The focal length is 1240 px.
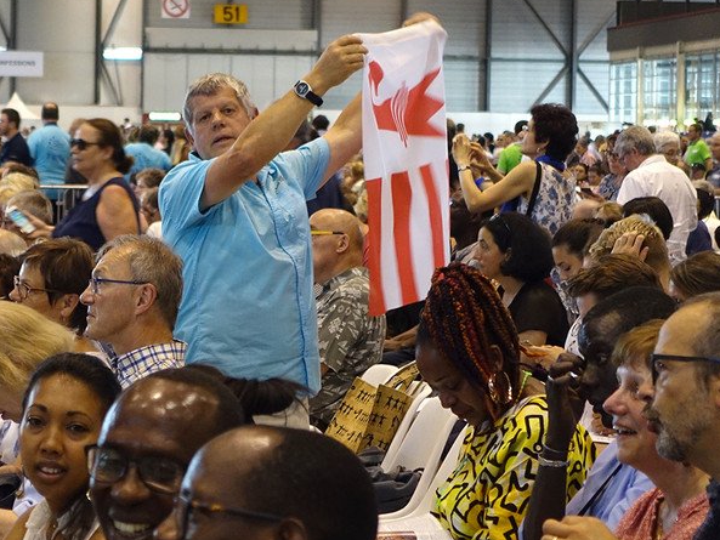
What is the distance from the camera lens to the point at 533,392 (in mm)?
3094

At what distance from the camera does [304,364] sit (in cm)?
351

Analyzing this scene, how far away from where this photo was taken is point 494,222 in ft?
16.6

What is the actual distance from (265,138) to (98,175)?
8.88ft

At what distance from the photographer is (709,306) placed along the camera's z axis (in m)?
2.14

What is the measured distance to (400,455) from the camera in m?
3.85

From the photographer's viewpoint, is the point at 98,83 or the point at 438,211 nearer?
the point at 438,211

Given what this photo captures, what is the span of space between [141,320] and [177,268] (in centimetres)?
18

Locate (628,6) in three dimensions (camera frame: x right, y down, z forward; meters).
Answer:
(5.44, -5.35, 25.16)

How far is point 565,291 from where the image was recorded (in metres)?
5.13

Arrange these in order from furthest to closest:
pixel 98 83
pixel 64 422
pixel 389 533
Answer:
1. pixel 98 83
2. pixel 389 533
3. pixel 64 422

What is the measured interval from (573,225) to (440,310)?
2031 millimetres

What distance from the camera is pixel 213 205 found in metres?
3.39

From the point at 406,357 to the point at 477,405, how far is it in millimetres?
2830

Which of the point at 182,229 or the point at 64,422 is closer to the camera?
the point at 64,422

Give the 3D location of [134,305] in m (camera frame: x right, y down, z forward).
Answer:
(-0.59, 0.09, 3.24)

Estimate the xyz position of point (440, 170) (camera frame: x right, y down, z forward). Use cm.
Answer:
(27, -33, 412)

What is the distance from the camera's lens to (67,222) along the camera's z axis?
5.61 meters

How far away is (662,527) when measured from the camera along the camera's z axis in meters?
2.47

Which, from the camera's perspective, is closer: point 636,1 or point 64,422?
point 64,422

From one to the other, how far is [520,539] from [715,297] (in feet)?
2.92

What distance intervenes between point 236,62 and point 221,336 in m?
22.7

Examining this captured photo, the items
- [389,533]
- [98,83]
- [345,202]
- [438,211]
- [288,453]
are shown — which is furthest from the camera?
[98,83]
